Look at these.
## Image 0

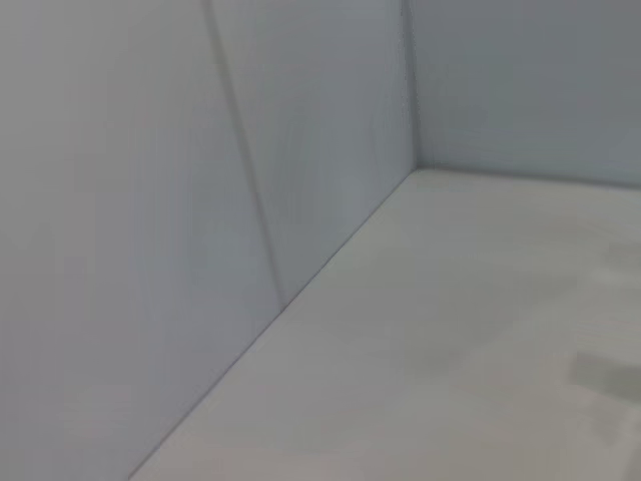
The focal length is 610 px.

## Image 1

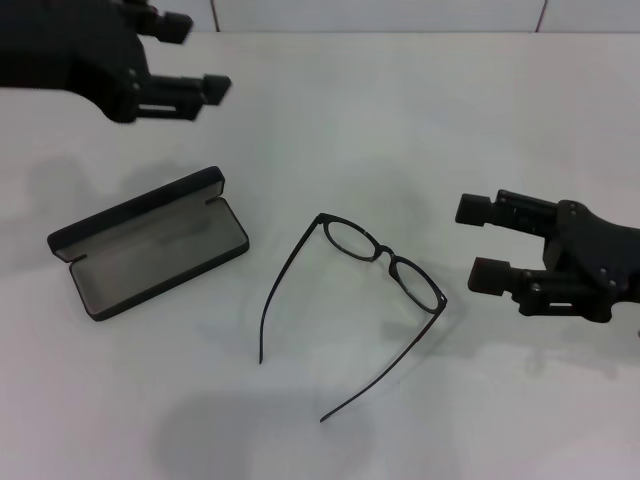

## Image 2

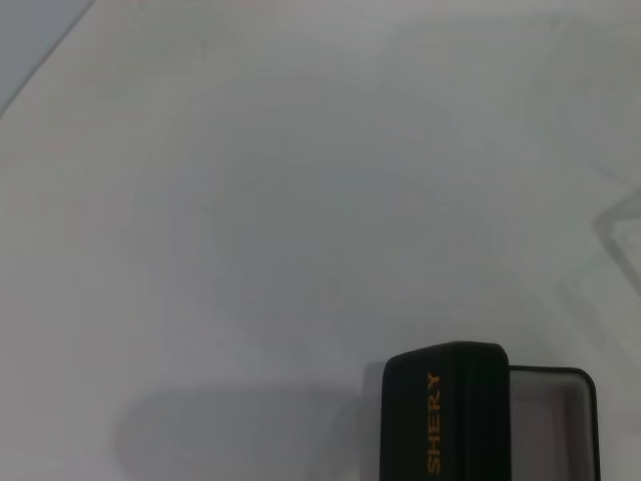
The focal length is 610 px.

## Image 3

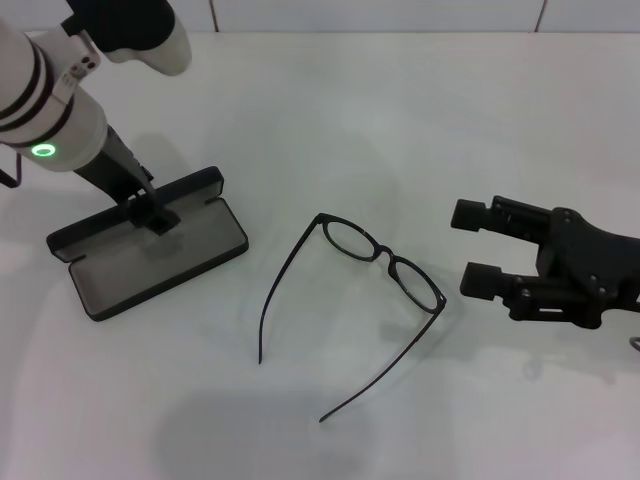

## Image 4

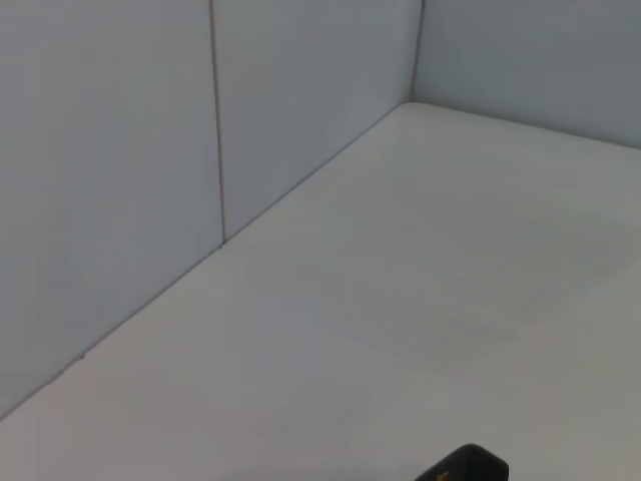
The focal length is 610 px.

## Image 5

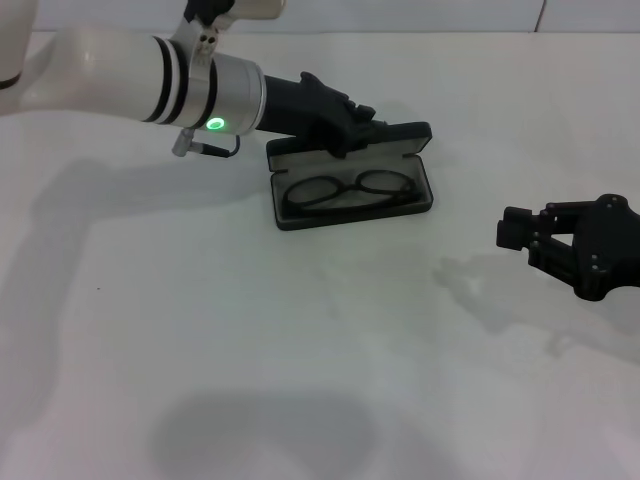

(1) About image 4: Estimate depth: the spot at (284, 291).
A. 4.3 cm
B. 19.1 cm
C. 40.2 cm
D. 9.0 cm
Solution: C
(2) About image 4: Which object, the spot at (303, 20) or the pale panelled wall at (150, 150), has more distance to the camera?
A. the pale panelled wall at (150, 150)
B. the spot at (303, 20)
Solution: B
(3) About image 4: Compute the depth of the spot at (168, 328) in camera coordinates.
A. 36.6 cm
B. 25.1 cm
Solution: A
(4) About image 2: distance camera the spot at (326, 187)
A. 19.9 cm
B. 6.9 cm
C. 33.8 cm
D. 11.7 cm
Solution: C
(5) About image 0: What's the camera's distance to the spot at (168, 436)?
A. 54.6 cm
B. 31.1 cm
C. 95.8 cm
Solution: A
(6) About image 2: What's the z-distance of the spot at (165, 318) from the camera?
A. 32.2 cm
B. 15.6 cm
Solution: A
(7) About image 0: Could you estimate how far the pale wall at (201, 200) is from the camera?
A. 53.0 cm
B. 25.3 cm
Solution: A
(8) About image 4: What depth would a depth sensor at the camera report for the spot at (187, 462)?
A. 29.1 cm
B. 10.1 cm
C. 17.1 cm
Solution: A
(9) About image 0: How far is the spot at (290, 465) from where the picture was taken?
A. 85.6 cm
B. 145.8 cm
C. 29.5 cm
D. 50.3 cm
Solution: D
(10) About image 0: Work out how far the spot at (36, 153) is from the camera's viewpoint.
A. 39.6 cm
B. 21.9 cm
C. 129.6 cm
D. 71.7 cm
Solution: A
